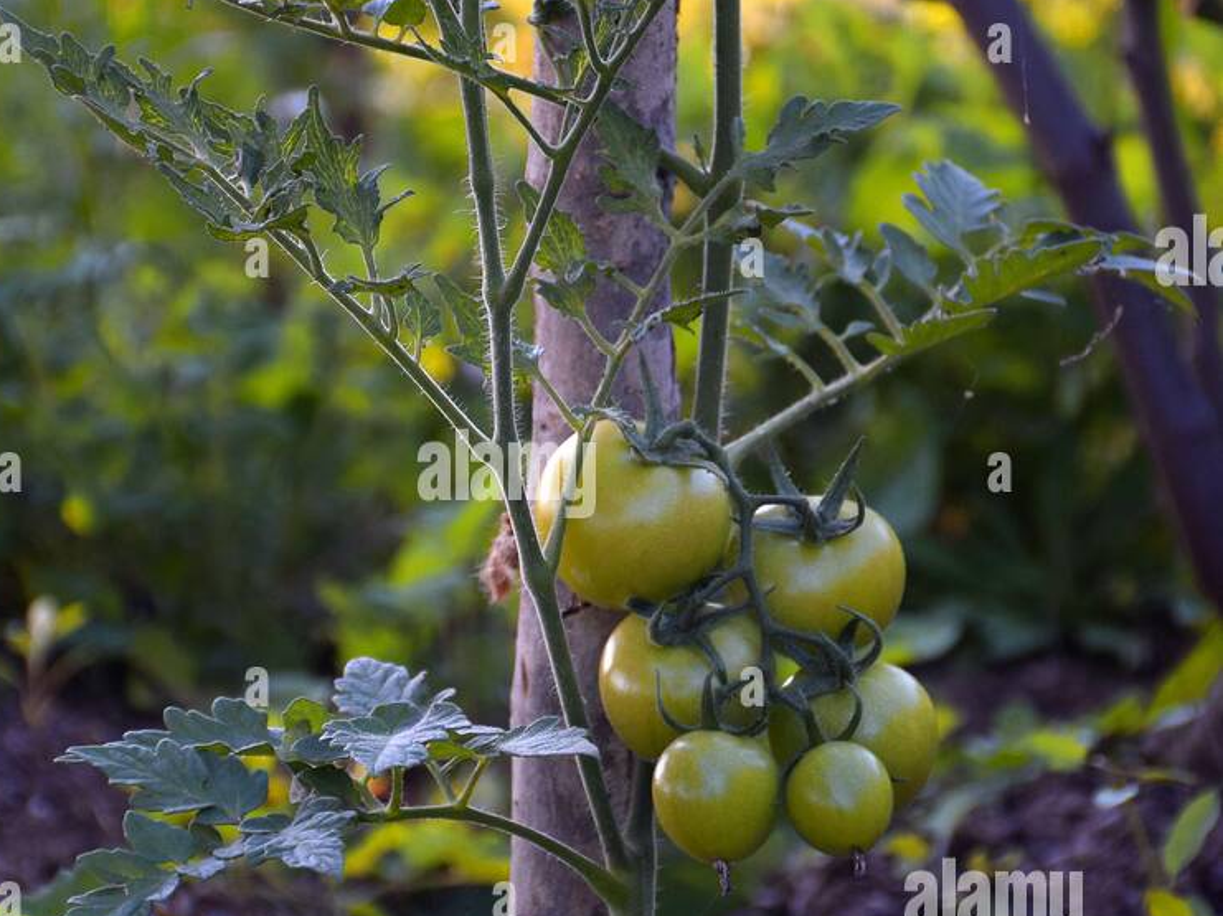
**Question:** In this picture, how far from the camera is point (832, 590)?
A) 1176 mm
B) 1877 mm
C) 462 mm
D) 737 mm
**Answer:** A

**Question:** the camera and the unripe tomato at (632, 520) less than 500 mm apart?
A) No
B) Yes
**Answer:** A

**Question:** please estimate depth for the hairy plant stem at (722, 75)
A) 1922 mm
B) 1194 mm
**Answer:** B

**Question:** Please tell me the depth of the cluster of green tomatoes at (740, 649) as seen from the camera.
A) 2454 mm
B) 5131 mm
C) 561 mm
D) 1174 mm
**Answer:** D

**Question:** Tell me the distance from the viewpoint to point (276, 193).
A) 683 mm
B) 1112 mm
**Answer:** B

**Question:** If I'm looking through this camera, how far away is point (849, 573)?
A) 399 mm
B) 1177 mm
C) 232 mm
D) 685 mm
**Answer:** B

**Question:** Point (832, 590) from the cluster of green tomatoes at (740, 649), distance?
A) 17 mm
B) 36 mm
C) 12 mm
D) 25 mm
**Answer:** B

